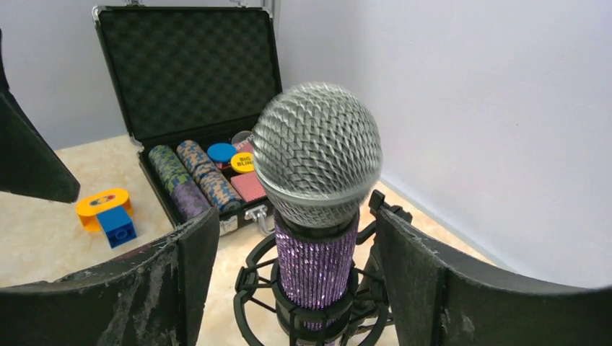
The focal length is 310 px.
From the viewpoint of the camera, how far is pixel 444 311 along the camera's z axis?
0.078 metres

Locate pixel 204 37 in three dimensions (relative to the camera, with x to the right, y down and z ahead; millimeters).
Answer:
(-177, -239, 539)

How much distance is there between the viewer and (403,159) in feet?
1.889

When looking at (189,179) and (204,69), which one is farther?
(204,69)

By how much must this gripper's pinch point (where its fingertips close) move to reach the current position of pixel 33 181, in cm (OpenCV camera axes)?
(-16.3, -1.7, 4.0)

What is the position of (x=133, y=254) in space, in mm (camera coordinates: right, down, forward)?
(-51, 24, 92)

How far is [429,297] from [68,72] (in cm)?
65.6

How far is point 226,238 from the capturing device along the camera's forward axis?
0.434 meters

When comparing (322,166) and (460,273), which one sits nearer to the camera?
(460,273)

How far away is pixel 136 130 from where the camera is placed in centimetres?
50.9

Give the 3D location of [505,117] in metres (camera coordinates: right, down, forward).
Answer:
(0.275, -0.079, 0.426)

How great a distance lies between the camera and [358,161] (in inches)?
4.22

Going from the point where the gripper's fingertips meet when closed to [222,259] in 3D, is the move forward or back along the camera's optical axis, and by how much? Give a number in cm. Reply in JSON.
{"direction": "forward", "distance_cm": 25.8}

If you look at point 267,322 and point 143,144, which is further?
point 143,144

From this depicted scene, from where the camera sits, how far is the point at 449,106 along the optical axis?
1.573ft

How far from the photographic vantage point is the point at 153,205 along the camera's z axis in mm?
464

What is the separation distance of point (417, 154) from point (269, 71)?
334 mm

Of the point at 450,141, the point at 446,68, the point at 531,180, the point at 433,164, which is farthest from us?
the point at 433,164

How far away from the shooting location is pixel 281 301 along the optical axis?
17.4 centimetres

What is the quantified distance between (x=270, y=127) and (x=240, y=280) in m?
0.130

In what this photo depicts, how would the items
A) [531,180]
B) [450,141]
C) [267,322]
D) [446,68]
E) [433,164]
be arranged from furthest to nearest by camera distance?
[433,164] → [450,141] → [446,68] → [531,180] → [267,322]

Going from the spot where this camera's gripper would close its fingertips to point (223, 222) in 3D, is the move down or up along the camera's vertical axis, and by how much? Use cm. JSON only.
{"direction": "down", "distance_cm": 4.2}

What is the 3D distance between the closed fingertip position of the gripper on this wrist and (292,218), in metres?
0.025

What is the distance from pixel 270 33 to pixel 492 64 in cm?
39.9

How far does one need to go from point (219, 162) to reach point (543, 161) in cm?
48.0

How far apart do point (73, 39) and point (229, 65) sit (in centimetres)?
25.0

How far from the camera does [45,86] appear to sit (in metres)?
0.516
